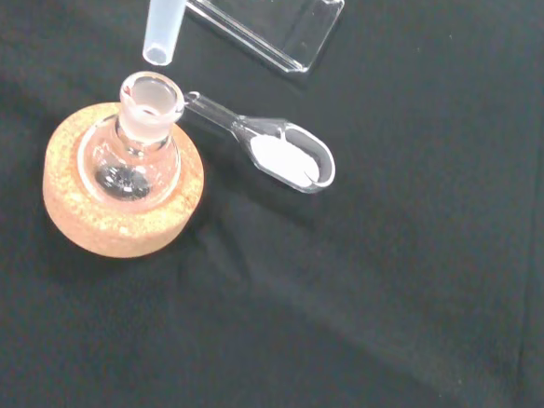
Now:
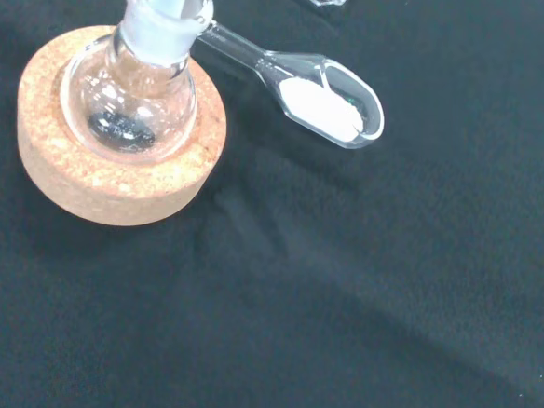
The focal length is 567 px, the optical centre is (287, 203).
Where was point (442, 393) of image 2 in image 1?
[374, 391]
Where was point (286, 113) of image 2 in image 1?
[255, 164]
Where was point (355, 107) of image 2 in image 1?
[313, 159]
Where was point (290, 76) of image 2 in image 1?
[258, 135]
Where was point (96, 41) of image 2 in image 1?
[103, 120]
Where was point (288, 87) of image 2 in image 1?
[257, 143]
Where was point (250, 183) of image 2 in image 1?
[224, 222]
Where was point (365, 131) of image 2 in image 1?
[319, 179]
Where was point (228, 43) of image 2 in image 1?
[208, 109]
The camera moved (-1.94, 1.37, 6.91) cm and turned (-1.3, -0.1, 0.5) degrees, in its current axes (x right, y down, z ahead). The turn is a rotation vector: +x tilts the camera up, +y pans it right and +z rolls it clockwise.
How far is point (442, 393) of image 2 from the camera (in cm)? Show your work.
Same point in image 1: (374, 391)
Lens distortion: small
With the camera's turn undone = (374, 391) rotated by (1.3, 0.1, -0.5) degrees = (376, 376)
Disparity in x = 376 − 442 = -66 px
Pixels from centre = 376 − 287 = 89 px
Depth = (focal length × move right − pixels from centre × move ahead) / disparity = (567 × (-1.94) − 89 × 6.91) / (-66) = (-1099.98 − 614.99) / (-66) = -1714.97 / (-66) = 26.0 cm
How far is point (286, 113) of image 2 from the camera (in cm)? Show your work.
Same point in image 1: (255, 164)
Lens distortion: small
With the camera's turn undone = (255, 164) rotated by (1.3, 0.1, -0.5) degrees = (256, 151)
Disparity in y = 151 − 113 = 38 px
Pixels from centre = 151 − 203 = -52 px
Depth = (focal length × move down − pixels from centre × move ahead) / disparity = (567 × 1.37 − (-52) × 6.91) / 38 = (776.79 − (-359.32)) / 38 = 1136.11 / 38 = 29.9 cm
